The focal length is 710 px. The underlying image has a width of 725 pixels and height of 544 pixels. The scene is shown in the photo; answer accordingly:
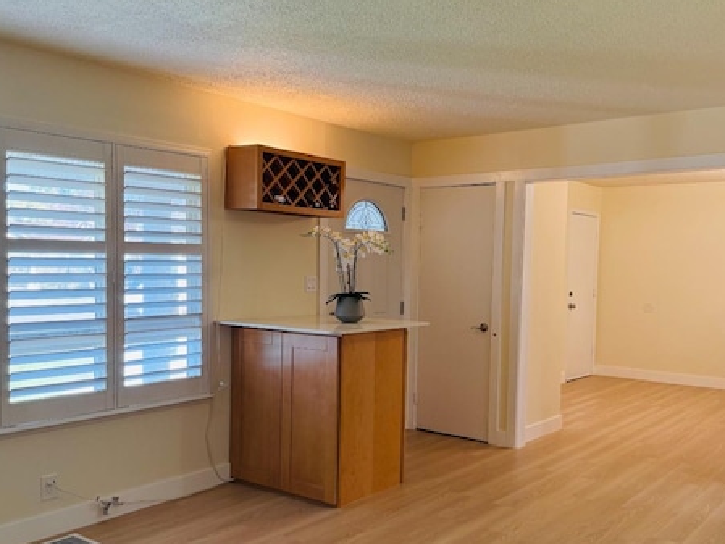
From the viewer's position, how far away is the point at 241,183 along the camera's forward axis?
4389mm

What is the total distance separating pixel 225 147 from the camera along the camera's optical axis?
4.49m

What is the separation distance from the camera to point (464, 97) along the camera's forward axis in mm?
4300

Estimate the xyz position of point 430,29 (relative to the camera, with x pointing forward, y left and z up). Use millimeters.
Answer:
(3115, -299, 1054)

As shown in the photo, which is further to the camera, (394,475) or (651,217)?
(651,217)

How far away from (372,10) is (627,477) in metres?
3.38

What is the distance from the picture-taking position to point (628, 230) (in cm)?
867

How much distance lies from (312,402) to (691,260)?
5.91 m

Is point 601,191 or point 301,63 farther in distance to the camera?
point 601,191

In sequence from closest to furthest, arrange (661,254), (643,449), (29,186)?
(29,186), (643,449), (661,254)

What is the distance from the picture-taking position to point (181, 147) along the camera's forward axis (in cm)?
425

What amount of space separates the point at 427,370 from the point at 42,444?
3.06m

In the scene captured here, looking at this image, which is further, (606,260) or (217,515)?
(606,260)

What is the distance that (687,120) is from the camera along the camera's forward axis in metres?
4.44

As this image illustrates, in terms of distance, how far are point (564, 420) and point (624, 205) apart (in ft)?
11.9

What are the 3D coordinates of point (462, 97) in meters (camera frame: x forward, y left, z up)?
(4.30, -0.61, 1.06)

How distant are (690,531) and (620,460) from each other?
1340mm

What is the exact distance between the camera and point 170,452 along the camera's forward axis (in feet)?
13.9

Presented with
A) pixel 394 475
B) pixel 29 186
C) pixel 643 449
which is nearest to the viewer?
pixel 29 186

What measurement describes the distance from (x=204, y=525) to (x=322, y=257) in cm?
206

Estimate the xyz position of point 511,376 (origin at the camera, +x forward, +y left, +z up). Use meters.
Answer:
(5.35, -1.15, -0.81)

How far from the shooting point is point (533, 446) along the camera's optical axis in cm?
534

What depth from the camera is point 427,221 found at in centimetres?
588
